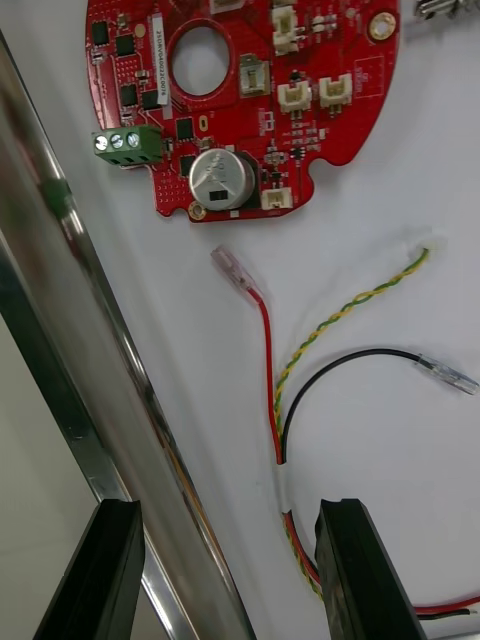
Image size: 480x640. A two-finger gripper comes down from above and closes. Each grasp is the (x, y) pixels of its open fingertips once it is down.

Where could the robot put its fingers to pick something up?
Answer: [[211, 245], [247, 114]]

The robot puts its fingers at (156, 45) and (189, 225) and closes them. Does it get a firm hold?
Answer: No

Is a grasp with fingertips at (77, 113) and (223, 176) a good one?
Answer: No

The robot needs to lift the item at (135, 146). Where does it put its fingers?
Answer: [[122, 95], [146, 199]]

